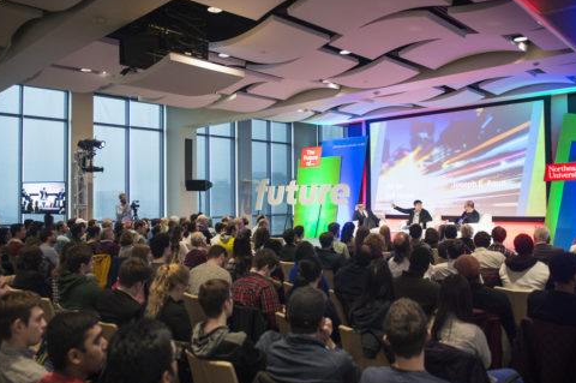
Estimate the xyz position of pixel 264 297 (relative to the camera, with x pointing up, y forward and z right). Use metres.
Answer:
(-0.78, 3.60, -0.17)

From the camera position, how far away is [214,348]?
2422 mm

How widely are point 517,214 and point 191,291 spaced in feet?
36.0

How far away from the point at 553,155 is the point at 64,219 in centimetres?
1271

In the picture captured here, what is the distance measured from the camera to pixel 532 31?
7609mm

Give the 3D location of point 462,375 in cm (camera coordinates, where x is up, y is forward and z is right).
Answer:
(-81, 218, 76)

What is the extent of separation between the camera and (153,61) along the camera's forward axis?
24.9 feet

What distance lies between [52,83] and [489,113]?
11.1 metres

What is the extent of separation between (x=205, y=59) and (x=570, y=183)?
26.8 feet

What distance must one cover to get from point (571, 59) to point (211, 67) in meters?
6.52

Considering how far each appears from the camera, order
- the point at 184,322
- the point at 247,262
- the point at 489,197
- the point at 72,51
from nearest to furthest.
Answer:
the point at 184,322 → the point at 247,262 → the point at 72,51 → the point at 489,197

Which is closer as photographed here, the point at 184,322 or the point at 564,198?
the point at 184,322

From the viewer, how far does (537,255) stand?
5206 mm

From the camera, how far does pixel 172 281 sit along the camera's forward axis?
10.5ft

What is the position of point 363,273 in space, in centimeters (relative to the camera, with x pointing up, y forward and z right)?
(-68, 408, 62)

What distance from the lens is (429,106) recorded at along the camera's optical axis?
13872mm

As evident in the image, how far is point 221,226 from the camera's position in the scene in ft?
25.8

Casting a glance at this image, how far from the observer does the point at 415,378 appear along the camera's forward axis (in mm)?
1754

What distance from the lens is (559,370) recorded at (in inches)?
113

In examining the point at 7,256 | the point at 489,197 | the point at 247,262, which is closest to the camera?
the point at 247,262

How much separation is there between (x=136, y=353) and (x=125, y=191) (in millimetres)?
13007

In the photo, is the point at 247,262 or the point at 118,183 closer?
the point at 247,262

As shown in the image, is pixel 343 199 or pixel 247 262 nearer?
pixel 247 262
